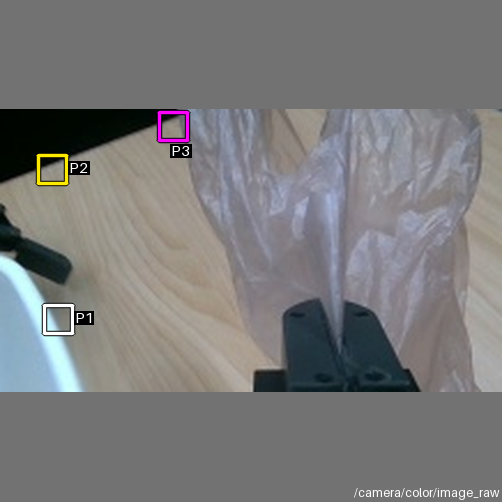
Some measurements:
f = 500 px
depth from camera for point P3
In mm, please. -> 580
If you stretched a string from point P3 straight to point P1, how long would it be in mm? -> 280
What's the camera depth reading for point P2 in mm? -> 553
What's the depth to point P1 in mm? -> 383
